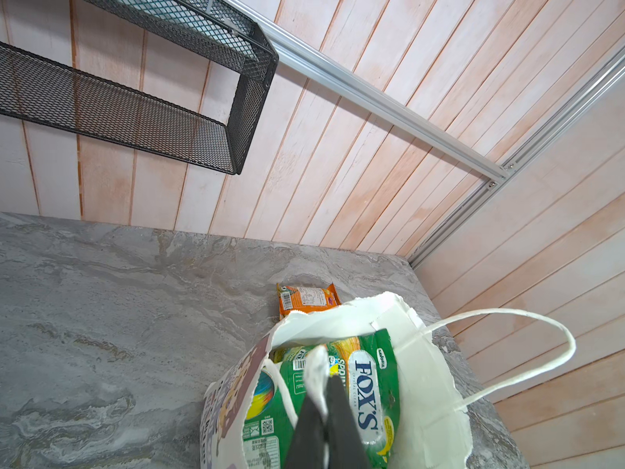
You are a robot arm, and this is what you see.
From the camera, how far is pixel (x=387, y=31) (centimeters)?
Pixel (x=387, y=31) sits about 41.2 cm away.

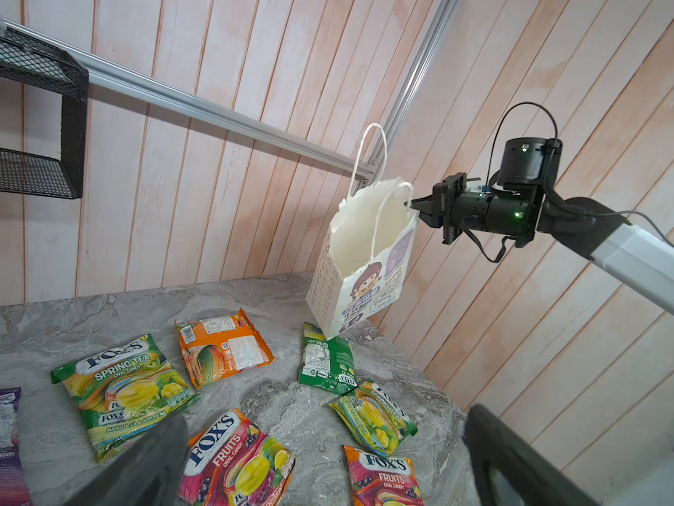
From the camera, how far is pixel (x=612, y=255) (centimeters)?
Pixel (x=612, y=255) sits about 34.5 cm away.

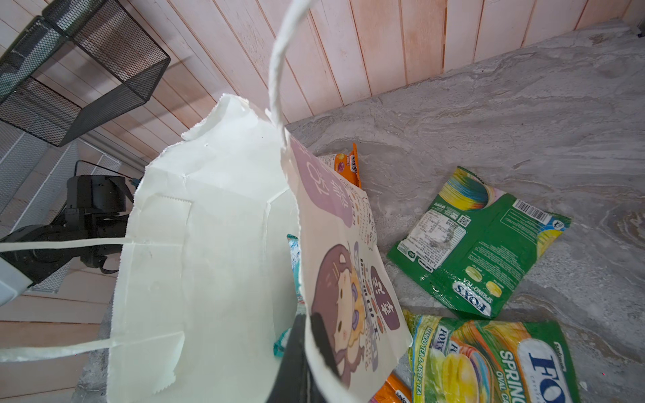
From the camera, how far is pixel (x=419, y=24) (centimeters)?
Pixel (x=419, y=24) sits about 38.2 cm away.

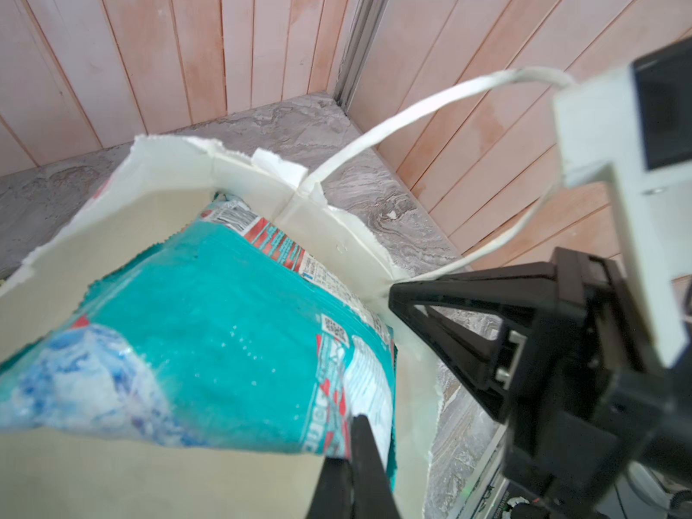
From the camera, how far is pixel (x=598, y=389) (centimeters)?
Pixel (x=598, y=389) sits about 9.4 cm away.

